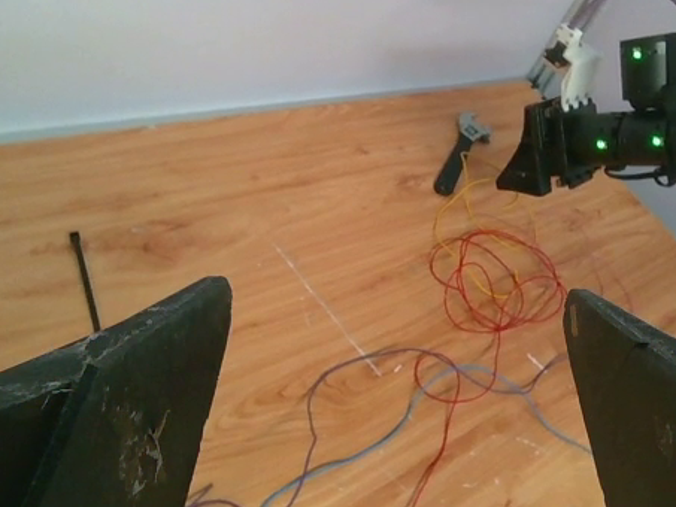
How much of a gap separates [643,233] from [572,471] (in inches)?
16.16

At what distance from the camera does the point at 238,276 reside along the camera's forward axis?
55.3cm

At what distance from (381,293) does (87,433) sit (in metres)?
0.506

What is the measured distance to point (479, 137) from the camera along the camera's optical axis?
31.21 inches

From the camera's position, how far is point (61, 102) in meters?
0.599

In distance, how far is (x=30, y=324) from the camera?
18.63 inches

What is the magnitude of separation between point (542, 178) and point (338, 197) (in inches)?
8.89

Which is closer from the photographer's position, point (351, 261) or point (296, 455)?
point (296, 455)

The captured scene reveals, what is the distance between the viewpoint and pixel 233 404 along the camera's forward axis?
18.83 inches

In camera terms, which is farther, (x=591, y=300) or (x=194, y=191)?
(x=194, y=191)

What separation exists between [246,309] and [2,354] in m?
0.185

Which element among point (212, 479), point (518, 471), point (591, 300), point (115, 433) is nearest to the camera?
point (115, 433)

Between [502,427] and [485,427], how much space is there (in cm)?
1.7

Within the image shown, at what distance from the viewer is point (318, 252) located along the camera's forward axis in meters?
0.598

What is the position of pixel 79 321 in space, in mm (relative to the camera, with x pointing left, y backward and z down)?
(203, -486, 53)

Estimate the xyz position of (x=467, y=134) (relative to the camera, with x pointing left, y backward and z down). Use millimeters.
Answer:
(-180, -787, -164)

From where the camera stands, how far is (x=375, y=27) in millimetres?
727

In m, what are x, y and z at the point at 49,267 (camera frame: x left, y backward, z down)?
(0.237, -0.506, 0.011)

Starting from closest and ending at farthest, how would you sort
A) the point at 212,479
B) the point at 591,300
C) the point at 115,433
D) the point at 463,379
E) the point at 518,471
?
1. the point at 115,433
2. the point at 591,300
3. the point at 212,479
4. the point at 518,471
5. the point at 463,379

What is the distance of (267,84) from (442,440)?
18.17 inches

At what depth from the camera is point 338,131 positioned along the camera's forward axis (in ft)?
2.371

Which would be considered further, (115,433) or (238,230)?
(238,230)

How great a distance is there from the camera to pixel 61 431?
0.273ft
